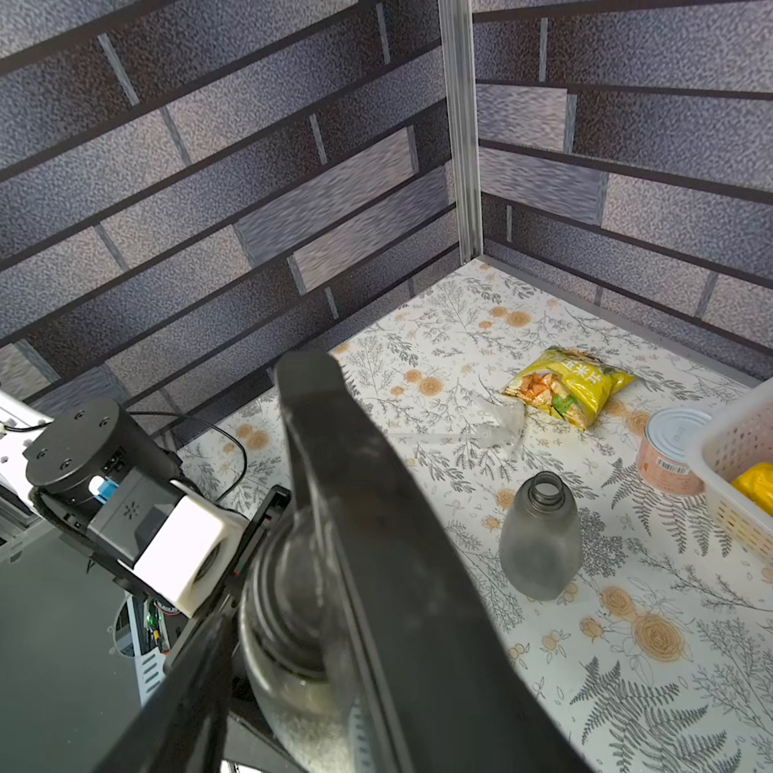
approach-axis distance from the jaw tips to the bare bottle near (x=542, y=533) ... 24 cm.
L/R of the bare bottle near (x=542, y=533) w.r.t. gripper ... Right.
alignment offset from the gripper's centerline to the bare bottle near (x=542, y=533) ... Right 19 cm; down 20 cm.
